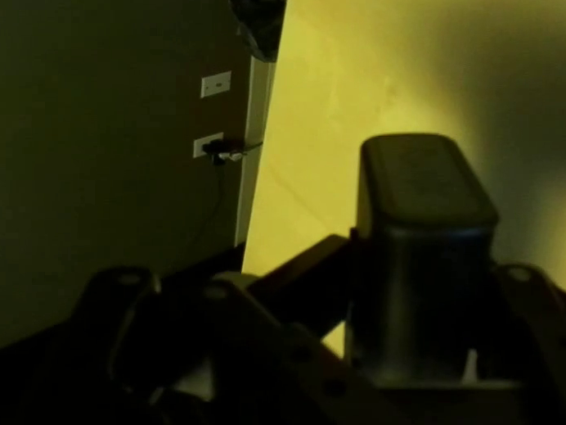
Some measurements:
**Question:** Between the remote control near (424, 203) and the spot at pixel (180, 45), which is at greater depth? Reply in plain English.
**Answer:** It would be the spot at pixel (180, 45).

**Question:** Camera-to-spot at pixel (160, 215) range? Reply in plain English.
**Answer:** The camera is 81.6 inches from the spot at pixel (160, 215).

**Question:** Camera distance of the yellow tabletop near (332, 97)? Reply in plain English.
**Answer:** It's about 9.9 inches away.

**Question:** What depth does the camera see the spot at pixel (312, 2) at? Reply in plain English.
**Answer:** Looks like 9.6 inches.

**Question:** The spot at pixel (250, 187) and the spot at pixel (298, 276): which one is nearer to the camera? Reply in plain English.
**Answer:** The spot at pixel (298, 276) is nearer.

